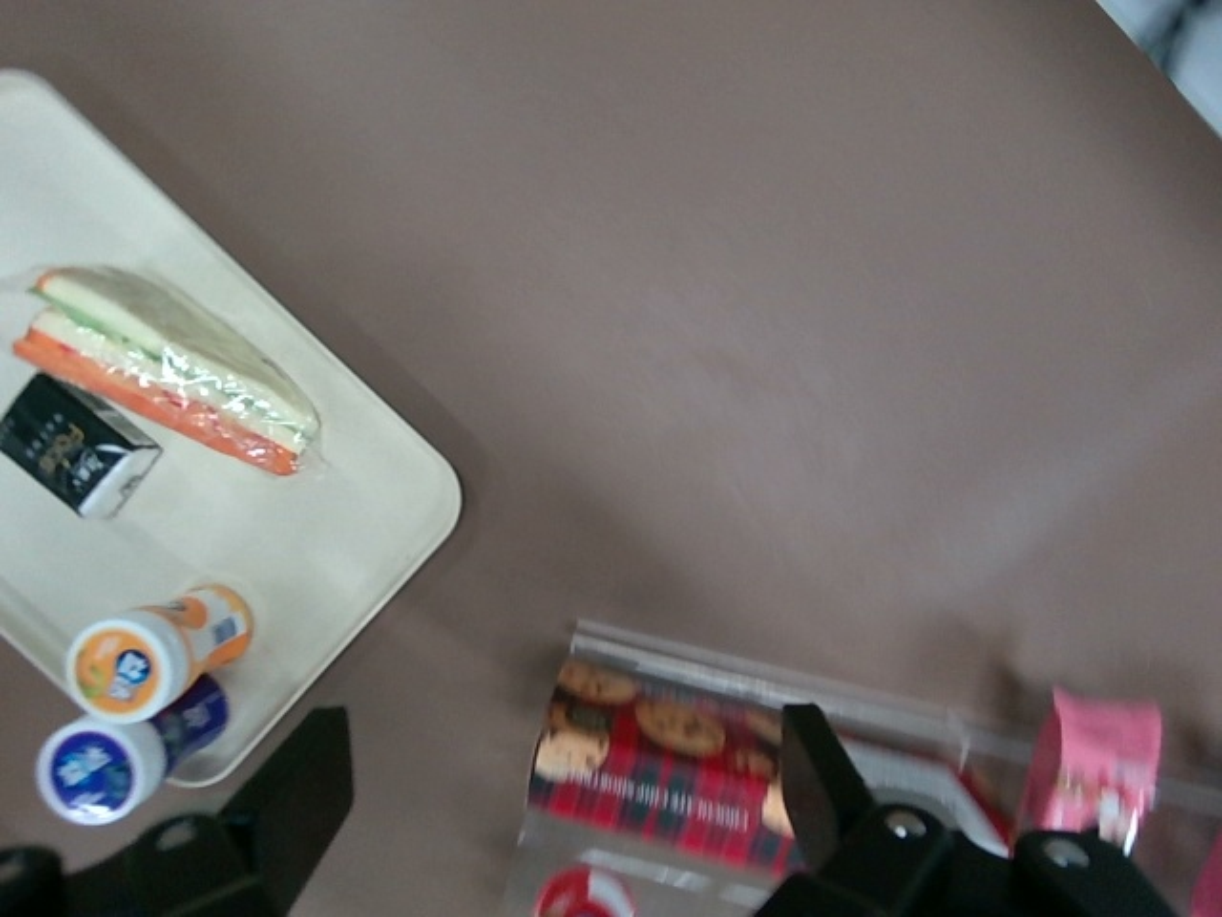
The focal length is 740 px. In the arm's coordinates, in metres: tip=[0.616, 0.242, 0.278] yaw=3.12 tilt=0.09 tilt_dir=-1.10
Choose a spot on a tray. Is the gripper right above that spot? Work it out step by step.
Tray: pixel (319, 543)
Going straight down, the gripper lands at: (626, 525)
Offset right in the image: about -0.186 m
Offset up in the image: about -0.007 m
Image right, in the arm's axes = (cos(yaw), sin(yaw)) = (cos(3.12), sin(3.12)) = (-1.000, 0.022)
Image up, in the arm's axes = (-sin(yaw), cos(yaw)) = (-0.022, -1.000)
Move = offset right * image right + offset up * image up = -0.186 * (-1.000, 0.022) + (-0.007) * (-0.022, -1.000) = (0.186, 0.003) m
New position = tip + move = (0.616, 0.242) + (0.186, 0.003) = (0.802, 0.245) m
Length of the move = sqrt(0.186^2 + 0.003^2) = 0.186 m
Lined up (within 0.02 m)? 0.186 >= 0.02, so no
